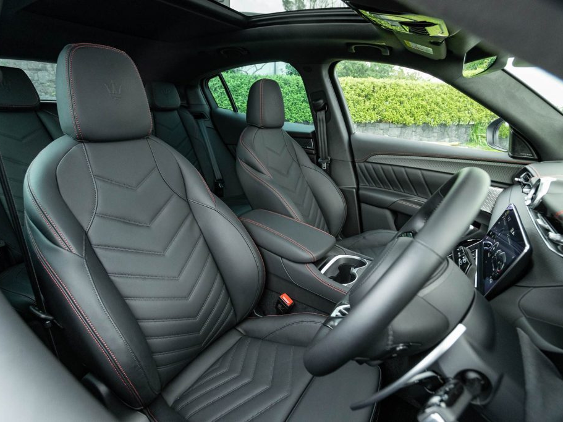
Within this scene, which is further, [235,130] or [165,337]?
[235,130]

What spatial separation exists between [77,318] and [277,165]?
1524mm

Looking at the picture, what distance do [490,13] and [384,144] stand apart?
2.24 metres

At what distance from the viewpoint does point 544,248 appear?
1127 millimetres

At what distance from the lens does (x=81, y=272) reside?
0.98 meters

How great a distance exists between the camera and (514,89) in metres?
1.77

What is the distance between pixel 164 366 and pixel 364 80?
2.34 m

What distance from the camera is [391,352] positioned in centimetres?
78

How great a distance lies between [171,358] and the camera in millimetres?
1203

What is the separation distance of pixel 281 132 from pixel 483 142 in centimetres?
125

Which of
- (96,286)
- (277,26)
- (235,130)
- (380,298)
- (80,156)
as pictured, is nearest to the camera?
(380,298)

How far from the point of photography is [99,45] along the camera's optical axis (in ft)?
4.11

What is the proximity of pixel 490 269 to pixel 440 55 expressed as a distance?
119 cm

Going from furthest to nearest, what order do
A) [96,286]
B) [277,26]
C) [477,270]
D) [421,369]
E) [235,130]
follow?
1. [235,130]
2. [277,26]
3. [477,270]
4. [96,286]
5. [421,369]

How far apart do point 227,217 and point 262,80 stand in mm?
1194

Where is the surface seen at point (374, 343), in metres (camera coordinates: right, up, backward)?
(0.20, -0.28, -0.76)

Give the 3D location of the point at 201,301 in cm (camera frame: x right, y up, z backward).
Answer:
(-29, -33, -133)

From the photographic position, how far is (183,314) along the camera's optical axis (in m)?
1.26

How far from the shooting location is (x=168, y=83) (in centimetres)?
344

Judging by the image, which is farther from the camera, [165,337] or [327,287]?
[327,287]

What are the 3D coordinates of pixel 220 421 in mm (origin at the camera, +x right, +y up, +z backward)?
(-181, -625, -1075)

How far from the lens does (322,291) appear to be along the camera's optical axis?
156 cm

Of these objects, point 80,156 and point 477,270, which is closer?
point 80,156
